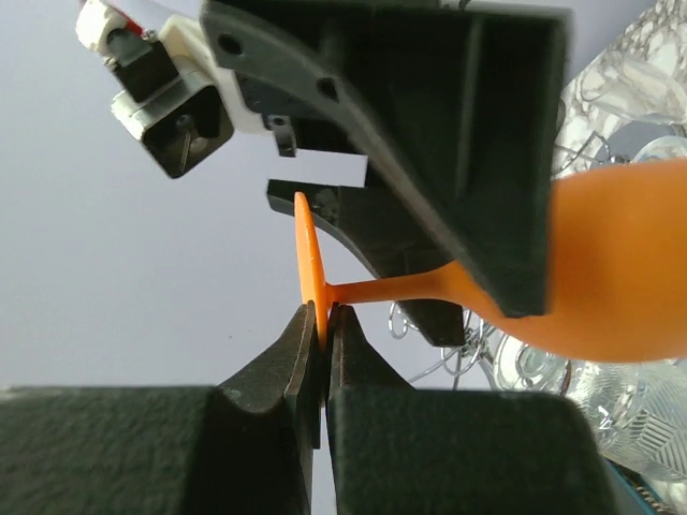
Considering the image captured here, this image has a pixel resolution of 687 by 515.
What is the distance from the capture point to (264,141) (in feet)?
2.65

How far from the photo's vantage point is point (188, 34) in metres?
0.17

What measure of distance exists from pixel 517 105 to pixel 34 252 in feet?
2.30

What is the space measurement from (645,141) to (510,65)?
61.0 centimetres

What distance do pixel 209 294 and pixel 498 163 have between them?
0.63 metres

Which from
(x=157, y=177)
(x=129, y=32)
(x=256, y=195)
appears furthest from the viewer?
(x=256, y=195)

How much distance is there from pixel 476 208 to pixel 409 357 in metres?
0.67

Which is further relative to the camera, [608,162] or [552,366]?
[608,162]

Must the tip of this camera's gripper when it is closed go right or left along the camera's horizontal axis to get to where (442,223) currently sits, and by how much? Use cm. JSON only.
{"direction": "right", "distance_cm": 3.3}

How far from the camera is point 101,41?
170 millimetres

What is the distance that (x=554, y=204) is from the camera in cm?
14.3

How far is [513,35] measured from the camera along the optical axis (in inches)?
4.61

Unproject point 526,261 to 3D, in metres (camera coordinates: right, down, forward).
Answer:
(0.049, 0.000, 0.113)

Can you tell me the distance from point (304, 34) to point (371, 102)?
0.03m

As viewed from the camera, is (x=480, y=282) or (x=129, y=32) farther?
(x=129, y=32)

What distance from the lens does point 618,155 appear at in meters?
0.62

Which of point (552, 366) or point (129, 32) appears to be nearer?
point (129, 32)

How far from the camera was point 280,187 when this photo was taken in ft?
0.73

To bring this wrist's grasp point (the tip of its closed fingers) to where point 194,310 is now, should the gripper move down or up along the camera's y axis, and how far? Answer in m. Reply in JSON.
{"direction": "down", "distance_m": 0.057}

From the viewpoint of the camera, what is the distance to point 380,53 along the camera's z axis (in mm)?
126

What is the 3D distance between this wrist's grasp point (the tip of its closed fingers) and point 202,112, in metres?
0.11

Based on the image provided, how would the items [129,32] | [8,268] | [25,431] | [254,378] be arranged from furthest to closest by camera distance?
[8,268] → [129,32] → [254,378] → [25,431]

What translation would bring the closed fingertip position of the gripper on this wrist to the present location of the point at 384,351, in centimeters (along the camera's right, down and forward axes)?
(7.4, 13.8, 59.7)

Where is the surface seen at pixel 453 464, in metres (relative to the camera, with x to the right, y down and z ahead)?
(0.008, 0.014, 0.030)

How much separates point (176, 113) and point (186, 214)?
568 millimetres

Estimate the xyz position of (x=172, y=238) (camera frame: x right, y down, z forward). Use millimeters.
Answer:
(-287, -39, 688)

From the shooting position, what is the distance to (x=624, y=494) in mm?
457
